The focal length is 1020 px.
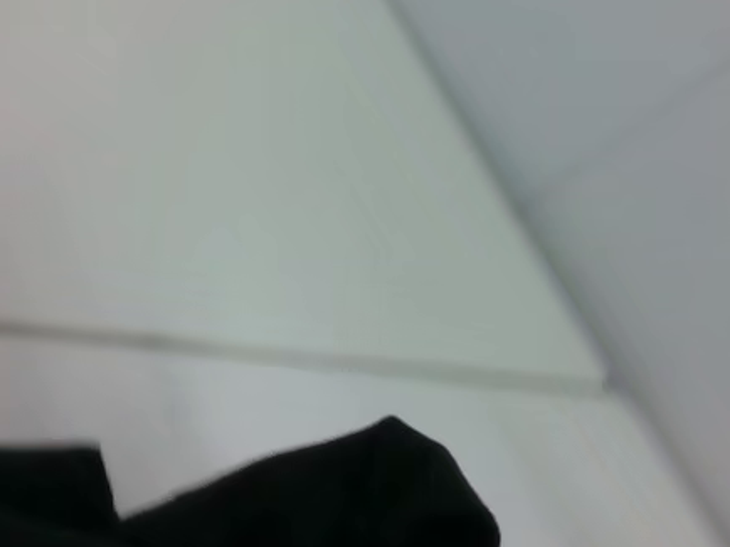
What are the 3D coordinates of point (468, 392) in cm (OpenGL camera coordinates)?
(5.9, -6.8, -59.0)

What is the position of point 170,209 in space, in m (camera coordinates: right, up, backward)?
(-0.092, 0.030, -0.480)

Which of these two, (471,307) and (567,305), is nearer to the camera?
(471,307)

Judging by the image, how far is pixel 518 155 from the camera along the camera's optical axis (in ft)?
2.813

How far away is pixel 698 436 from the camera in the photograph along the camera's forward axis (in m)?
0.752

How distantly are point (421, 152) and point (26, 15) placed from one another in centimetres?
35.2

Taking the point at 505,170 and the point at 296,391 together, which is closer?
the point at 296,391

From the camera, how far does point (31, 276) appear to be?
385 millimetres

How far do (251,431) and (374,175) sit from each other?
0.949 ft

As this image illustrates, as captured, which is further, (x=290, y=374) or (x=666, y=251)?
(x=666, y=251)

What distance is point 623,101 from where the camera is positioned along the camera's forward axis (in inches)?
31.61

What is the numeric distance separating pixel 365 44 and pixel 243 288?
0.397m

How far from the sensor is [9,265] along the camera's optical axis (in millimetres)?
380

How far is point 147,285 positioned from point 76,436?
94 millimetres

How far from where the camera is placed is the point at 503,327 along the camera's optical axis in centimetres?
68.6

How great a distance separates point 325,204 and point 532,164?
0.980 feet

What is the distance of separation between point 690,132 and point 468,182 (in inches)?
6.54

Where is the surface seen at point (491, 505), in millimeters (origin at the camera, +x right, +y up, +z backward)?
(64, -118, -531)

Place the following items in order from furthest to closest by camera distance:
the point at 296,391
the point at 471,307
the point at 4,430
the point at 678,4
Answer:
the point at 678,4 → the point at 471,307 → the point at 296,391 → the point at 4,430

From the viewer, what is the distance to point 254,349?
464mm

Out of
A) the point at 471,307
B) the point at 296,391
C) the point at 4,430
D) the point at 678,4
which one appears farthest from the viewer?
the point at 678,4

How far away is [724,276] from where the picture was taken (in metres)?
0.748

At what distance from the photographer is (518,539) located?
1.738 ft
